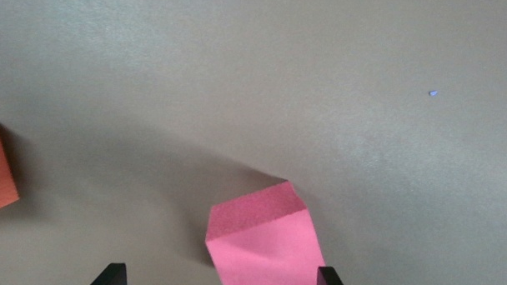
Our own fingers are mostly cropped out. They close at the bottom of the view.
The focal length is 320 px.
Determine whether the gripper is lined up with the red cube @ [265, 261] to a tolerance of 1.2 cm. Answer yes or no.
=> No
